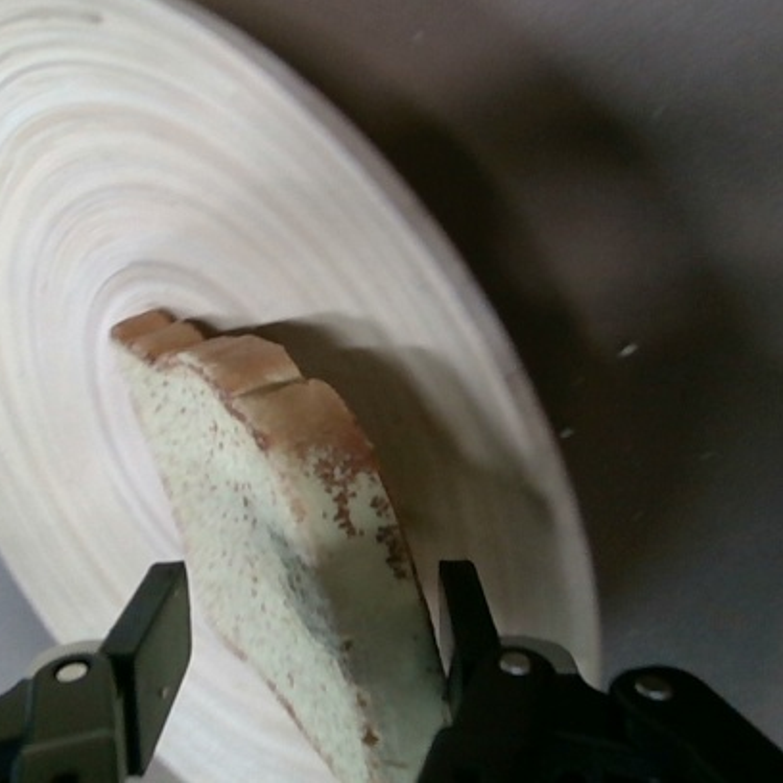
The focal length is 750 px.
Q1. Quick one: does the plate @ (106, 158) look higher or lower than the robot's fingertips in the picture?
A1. The plate @ (106, 158) is higher in the picture.

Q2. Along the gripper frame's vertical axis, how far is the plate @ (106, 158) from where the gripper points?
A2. Move 10.2 cm up.

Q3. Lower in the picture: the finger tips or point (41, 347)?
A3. The finger tips are lower in the picture.

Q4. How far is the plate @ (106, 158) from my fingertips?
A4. About 14.1 cm straight-line.

